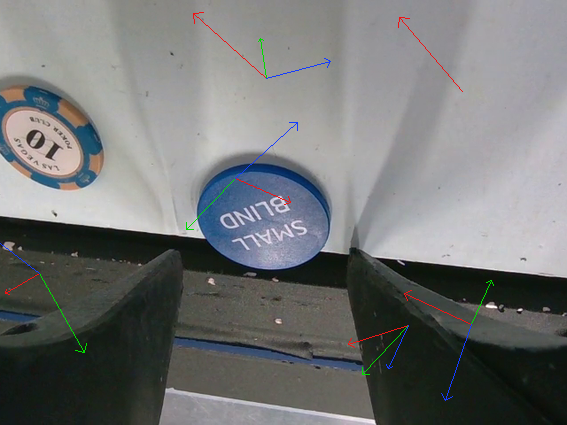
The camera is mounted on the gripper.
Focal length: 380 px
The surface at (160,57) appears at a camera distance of 105 mm.
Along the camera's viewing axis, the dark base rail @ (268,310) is 176 mm out.
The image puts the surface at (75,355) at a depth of 63 mm.
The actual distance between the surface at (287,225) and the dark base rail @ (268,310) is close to 55 mm.
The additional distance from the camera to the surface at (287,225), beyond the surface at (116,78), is 28 mm.
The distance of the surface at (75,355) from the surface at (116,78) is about 81 mm.
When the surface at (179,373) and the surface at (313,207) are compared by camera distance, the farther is the surface at (179,373).
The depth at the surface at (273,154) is 123 mm.
